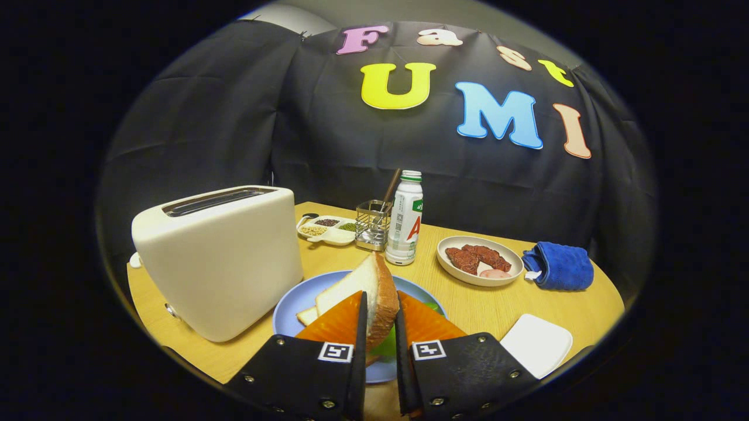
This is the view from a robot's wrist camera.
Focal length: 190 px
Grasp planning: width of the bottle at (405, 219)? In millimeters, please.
56 mm
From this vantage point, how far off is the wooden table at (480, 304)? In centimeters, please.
24.4 cm
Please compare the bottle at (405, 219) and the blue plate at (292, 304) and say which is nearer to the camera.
the blue plate
